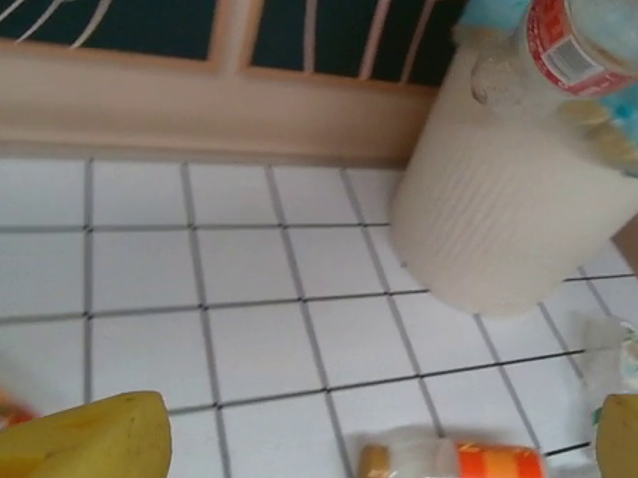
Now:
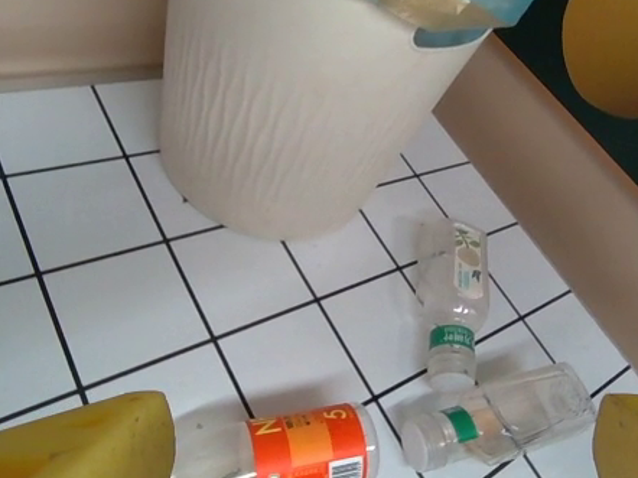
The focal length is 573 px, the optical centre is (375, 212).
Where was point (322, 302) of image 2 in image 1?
[504, 367]
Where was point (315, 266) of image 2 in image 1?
[499, 338]
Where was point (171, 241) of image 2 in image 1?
[390, 295]
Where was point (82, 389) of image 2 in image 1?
[327, 391]
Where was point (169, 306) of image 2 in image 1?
[389, 344]
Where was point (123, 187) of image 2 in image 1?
[358, 247]
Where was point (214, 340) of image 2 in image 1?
[419, 377]
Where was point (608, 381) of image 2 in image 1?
out of view
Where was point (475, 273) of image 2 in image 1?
out of view
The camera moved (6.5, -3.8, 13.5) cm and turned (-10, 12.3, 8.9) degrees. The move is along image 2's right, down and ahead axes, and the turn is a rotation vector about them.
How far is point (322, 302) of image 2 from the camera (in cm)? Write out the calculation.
Same point in image 1: (504, 367)
Lens distortion: small
Without the rotation = (504, 367) rotated by (10, -12.3, -8.9) degrees = (391, 250)
Shift in x = 391 - 322 = 69 px
Pixels from centre = 391 - 375 = 16 px
Depth = (focal length * move right - pixels from centre * move ahead) / shift = (573 * 6.5 - 16 * 13.5) / 69 = (3724.5 - 216) / 69 = 3508.5 / 69 = 50.8 cm
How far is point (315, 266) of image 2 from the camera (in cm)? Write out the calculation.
Same point in image 1: (499, 338)
Lens distortion: small
Without the rotation = (499, 338) rotated by (10, -12.3, -8.9) degrees = (383, 224)
Shift in x = 383 - 315 = 68 px
Pixels from centre = 383 - 375 = 8 px
Depth = (focal length * move right - pixels from centre * move ahead) / shift = (573 * 6.5 - 8 * 13.5) / 68 = (3724.5 - 108) / 68 = 3616.5 / 68 = 53.2 cm
